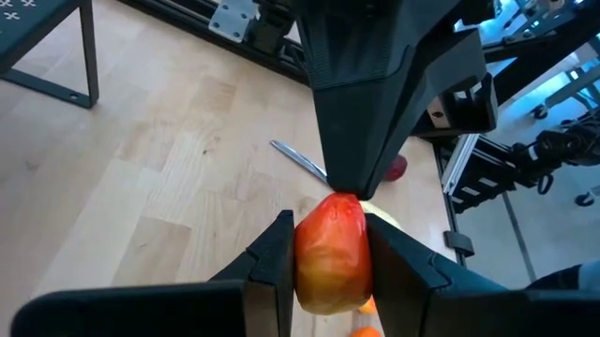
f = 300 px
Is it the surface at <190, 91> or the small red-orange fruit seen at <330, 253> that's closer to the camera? The small red-orange fruit seen at <330, 253>.
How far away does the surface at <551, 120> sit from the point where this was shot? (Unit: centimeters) About 336.0 cm.
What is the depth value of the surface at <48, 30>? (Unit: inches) About 7.7 in.
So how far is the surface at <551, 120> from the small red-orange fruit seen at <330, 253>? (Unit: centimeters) About 433.9 cm.
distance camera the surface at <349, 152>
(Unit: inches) About 3.8 in.
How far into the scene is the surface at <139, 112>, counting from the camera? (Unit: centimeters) About 33.7 cm.
